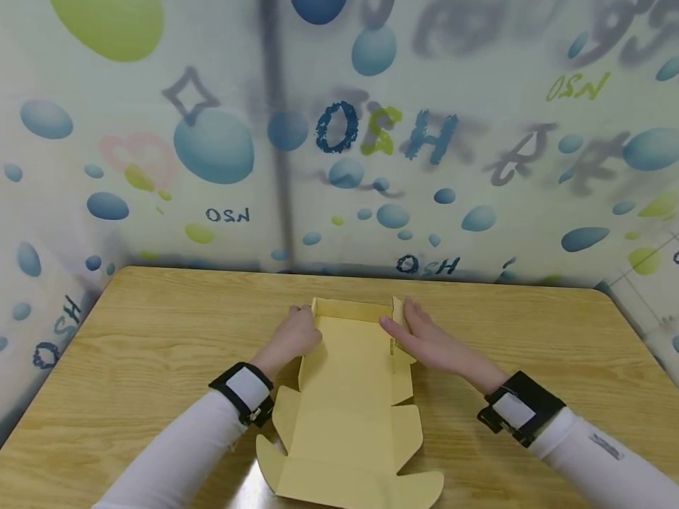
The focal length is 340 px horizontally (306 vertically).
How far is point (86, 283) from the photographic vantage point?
589mm

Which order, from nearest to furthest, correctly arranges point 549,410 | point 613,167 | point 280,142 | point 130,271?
point 549,410, point 280,142, point 613,167, point 130,271

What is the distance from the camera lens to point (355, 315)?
2.029ft

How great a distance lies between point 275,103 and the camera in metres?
0.443

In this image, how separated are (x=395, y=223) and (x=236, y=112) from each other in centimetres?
34.3

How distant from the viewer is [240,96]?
1.422 ft

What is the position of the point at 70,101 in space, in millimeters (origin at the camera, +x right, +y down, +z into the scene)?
(-366, -233, 428)

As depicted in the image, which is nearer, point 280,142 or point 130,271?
point 280,142

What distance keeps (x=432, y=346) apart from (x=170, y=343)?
0.429m

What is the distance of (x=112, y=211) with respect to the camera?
1.921 feet

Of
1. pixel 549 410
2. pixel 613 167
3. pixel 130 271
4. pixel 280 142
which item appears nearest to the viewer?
pixel 549 410

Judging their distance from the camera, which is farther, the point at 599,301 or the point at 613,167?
the point at 599,301

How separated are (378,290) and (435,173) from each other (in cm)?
26.9

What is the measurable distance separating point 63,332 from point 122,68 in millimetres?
467

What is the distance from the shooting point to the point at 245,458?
0.439 m

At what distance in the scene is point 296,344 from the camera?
0.467m

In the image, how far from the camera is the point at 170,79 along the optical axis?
0.413 m

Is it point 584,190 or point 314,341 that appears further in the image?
point 584,190

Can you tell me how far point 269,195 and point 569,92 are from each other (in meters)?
0.443

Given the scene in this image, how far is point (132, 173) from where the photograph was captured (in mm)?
530

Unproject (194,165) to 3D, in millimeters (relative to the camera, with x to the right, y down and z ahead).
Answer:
(-229, -155, 514)

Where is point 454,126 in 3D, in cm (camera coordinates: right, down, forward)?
(15.4, -19.1, 47.0)

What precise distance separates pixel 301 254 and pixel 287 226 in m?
0.096
